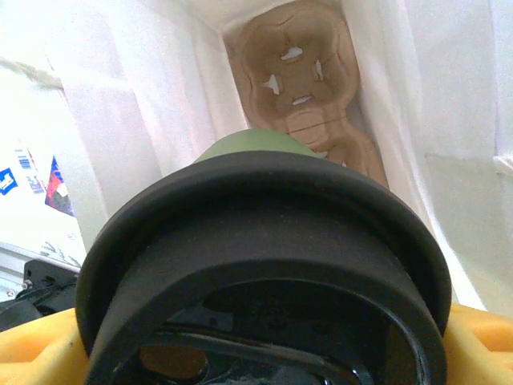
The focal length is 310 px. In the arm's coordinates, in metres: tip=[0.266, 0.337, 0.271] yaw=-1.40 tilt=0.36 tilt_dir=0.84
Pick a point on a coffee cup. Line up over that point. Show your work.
Coffee cup: at (264, 241)
Spot straight below the gripper: (262, 311)
Gap right in the image ~ 0.009 m
Gap up in the image ~ 0.034 m
Image right, in the arm's axes = (cos(yaw), sin(yaw)) = (cos(-1.40), sin(-1.40)) = (0.170, -0.985)
Image up, in the arm's axes = (-sin(yaw), cos(yaw)) = (0.985, 0.170)
Move = gap right * image right + gap up * image up = 0.009 * (0.170, -0.985) + 0.034 * (0.985, 0.170) = (0.035, -0.003) m
Target = tip + move = (0.266, 0.337) + (0.035, -0.003) = (0.301, 0.334) m
Length of the move = sqrt(0.035**2 + (-0.003)**2) = 0.035 m
Already lined up (within 0.02 m)? 0.035 >= 0.02, so no
